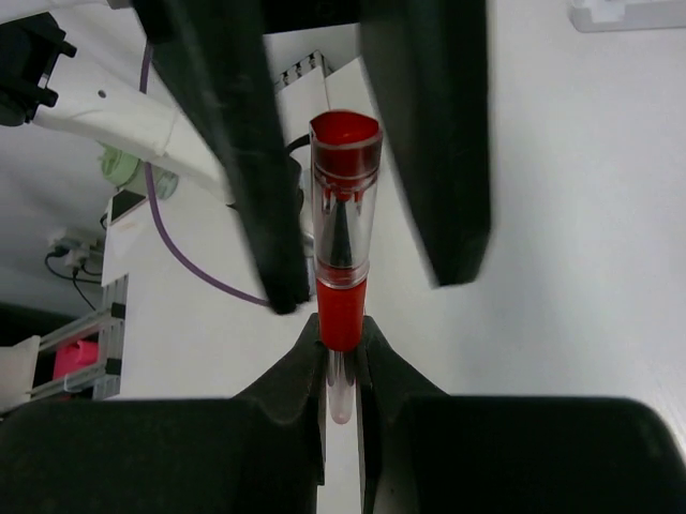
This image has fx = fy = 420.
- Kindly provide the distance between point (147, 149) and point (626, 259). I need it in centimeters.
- I'd say 46.6 centimeters.
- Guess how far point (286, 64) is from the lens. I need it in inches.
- About 30.6 inches from the camera.
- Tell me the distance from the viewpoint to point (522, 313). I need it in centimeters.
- The depth is 43.1 centimeters.
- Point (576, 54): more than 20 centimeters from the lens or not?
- Yes
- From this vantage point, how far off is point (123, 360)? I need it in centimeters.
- Looks like 76.7 centimeters.
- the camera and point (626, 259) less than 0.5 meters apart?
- Yes
